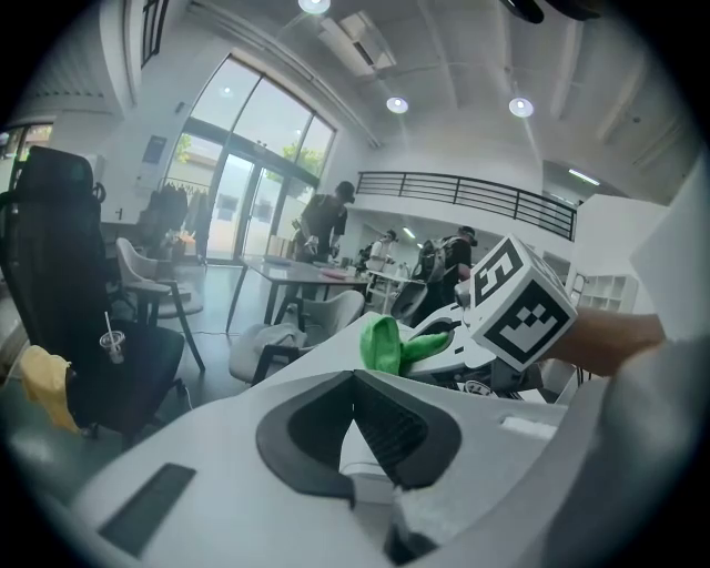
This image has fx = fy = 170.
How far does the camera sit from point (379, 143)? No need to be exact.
14ft
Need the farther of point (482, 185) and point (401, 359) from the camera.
point (482, 185)
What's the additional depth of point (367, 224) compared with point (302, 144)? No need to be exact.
9ft
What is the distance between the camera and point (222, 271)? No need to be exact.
9ft
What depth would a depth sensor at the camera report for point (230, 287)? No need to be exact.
7ft
